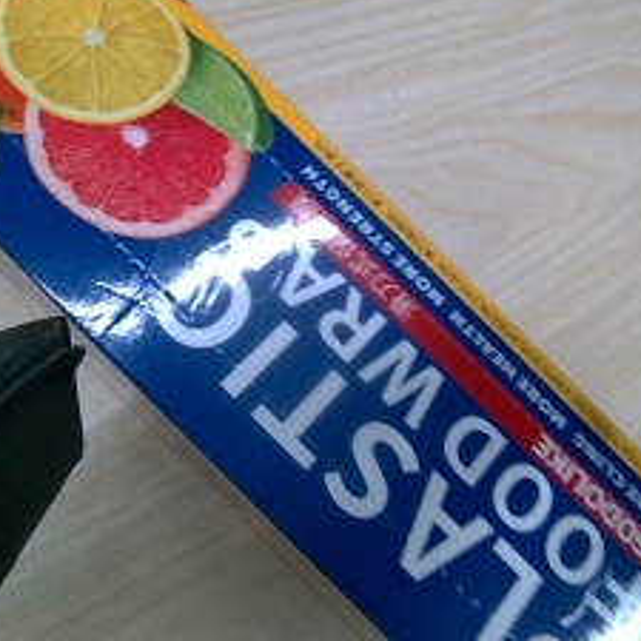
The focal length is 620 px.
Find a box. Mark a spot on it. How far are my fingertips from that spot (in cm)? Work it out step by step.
Where the fingertips would meet: at (360, 340), depth ≈ 11.4 cm
Box: at (252, 280), depth ≈ 9.4 cm
Forward = object depth - fingertip depth = 9.4 - 11.4 = -2.0 cm
Right of the fingertips ≈ -1.8 cm
Down from the fingertips ≈ -1.0 cm
Straight-line distance = √(forward² + right² + down²) = √((-2.0)² + (-1.8)² + (-1.0)²) = 2.9 cm
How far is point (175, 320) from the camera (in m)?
0.090
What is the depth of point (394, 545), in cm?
8.8
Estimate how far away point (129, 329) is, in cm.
8.8
